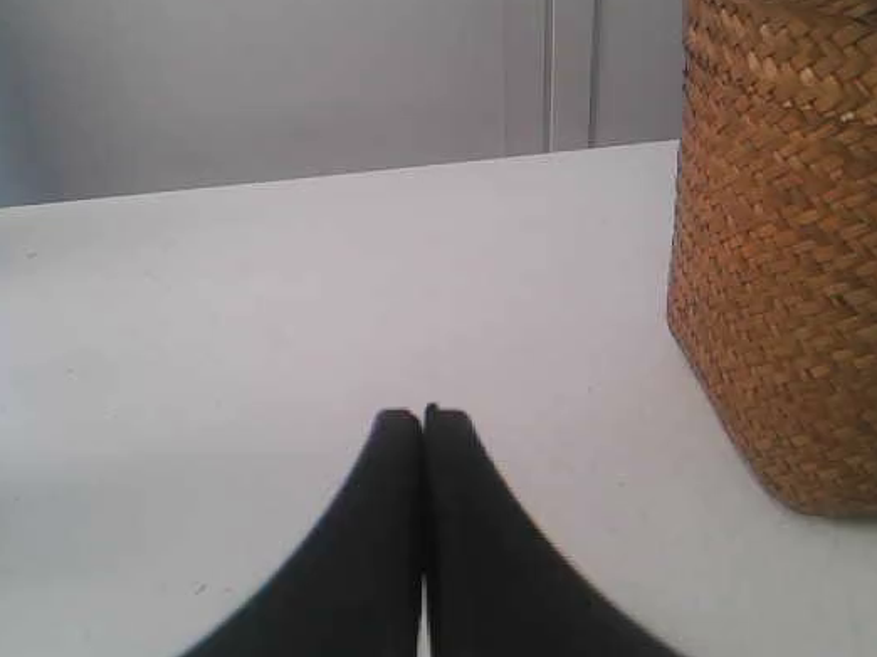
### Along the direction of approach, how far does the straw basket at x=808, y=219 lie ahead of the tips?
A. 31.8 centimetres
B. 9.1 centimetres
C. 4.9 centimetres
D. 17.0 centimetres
D.

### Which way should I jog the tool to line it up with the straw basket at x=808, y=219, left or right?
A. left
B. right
B.

